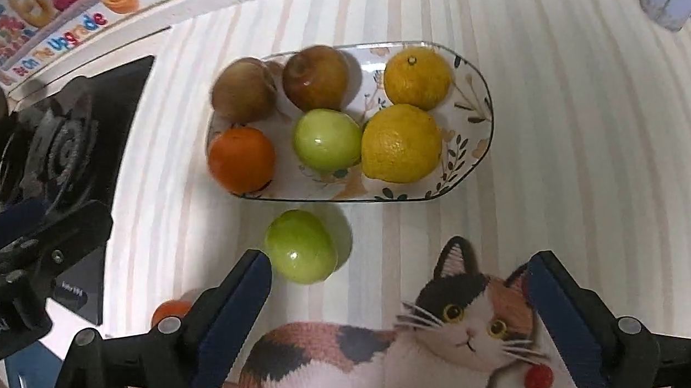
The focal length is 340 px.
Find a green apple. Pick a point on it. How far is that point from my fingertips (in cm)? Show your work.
Where the fingertips would meet: pixel (400, 253), depth ≈ 12.9 cm
Green apple: pixel (324, 135), depth ≈ 26.6 cm
Forward = object depth - fingertip depth = 26.6 - 12.9 = 13.7 cm
Right of the fingertips ≈ -5.9 cm
Down from the fingertips ≈ -5.6 cm
Total distance = sqrt(forward^2 + right^2 + down^2) = sqrt(13.7^2 + (-5.9)^2 + (-5.6)^2) = 15.9 cm
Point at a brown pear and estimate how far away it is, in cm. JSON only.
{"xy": [316, 72], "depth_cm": 27.9}
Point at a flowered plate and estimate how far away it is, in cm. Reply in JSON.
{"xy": [462, 117], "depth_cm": 30.6}
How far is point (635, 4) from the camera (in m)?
0.354
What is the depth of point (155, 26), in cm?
43.1
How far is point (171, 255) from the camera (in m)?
0.300
